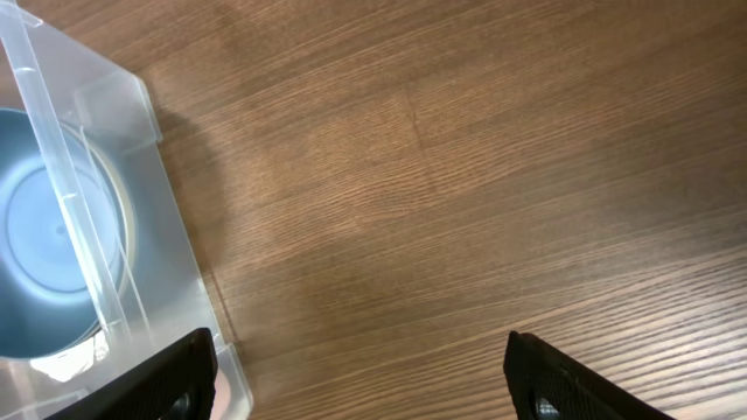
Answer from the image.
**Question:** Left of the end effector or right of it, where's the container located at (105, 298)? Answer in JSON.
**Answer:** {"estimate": "left"}

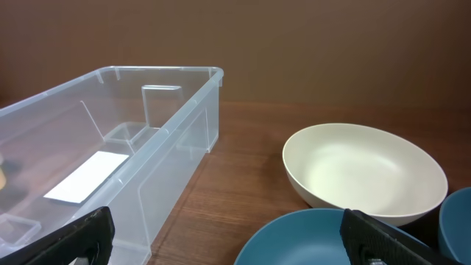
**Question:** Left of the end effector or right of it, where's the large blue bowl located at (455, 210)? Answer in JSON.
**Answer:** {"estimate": "right"}

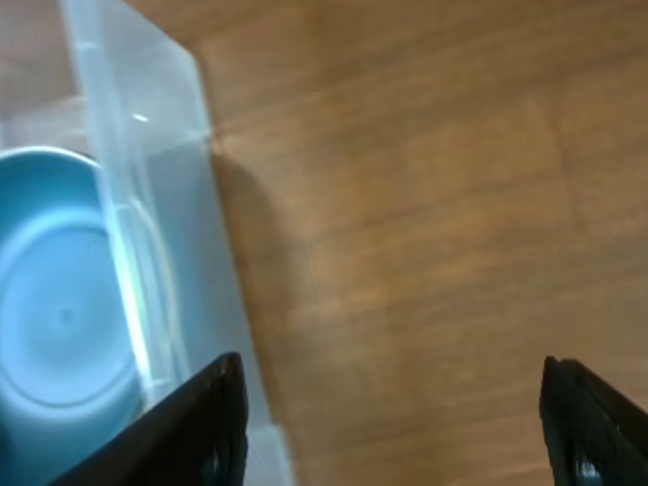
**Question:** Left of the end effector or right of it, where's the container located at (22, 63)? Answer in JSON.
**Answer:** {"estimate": "left"}

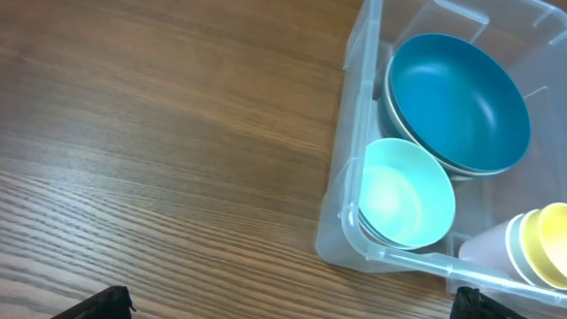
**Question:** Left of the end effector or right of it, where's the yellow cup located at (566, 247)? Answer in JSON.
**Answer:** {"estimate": "right"}

